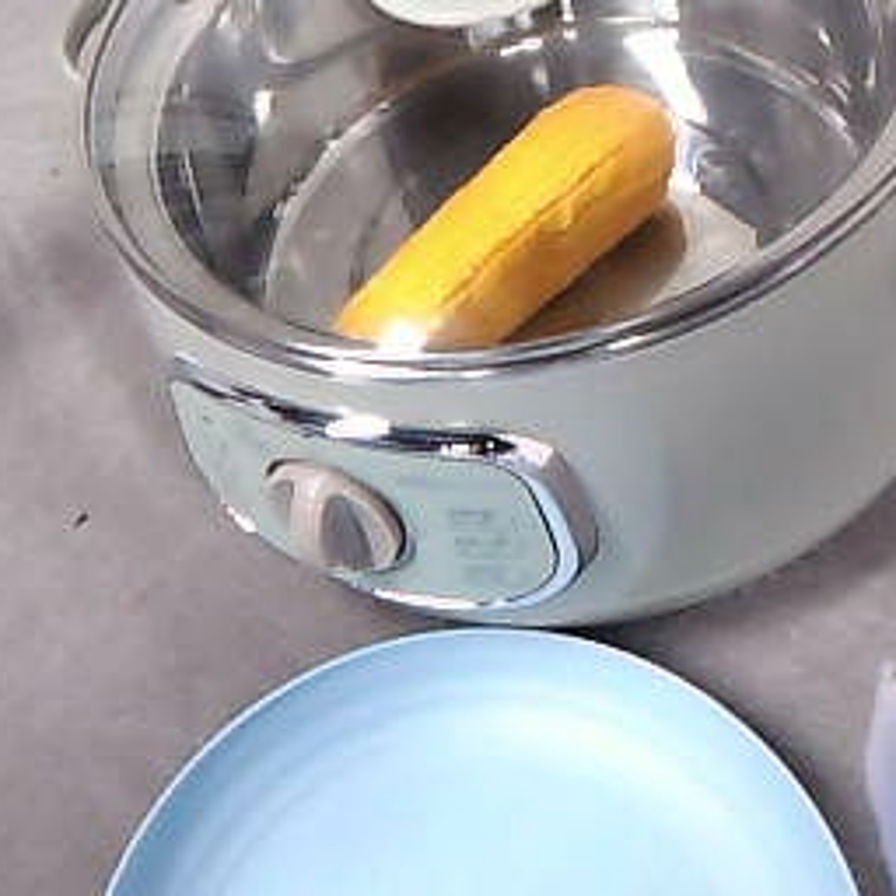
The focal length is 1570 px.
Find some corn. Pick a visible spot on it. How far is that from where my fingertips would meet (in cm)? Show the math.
Where the fingertips would meet: at (341, 747), depth ~ 13.4 cm
Corn: at (575, 183), depth ~ 45.4 cm
Ahead = object depth - fingertip depth = 45.4 - 13.4 = 32.0 cm
Right of the fingertips ~ 6.7 cm
Down from the fingertips ~ -10.1 cm
Distance = sqrt(ahead**2 + right**2 + down**2) = sqrt(32.0**2 + 6.7**2 + (-10.1)**2) = 34.2 cm
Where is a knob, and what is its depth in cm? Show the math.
Location: (341, 526)
Opposite edges: (268, 489), (399, 555)
Size in pixels = sqrt((399 - 268)**2 + (555 - 489)**2) = 147 px
Physical size ~ 3.8 cm
Depth = focal length * physical size / size in pixels = 1570 * 3.8 / 147 = 40.6 cm
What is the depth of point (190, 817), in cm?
44.2
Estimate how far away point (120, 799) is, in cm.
47.0
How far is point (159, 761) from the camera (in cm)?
47.4
